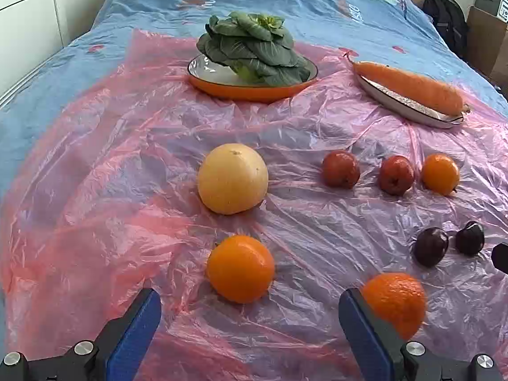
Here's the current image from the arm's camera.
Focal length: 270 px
For the red apple at [395, 178] versus the orange at [239, 267] in the camera frame, the vertical direction is up.
Since the orange at [239, 267] won't move, the plate at [415, 112] must go to the left in the image to meet it.
The photo shows the red apple at [395, 178], relative to the orange at [239, 267], on the right.
Considering only the image's vertical axis, the way the red apple at [395, 178] lies from the plate at [415, 112] is down.
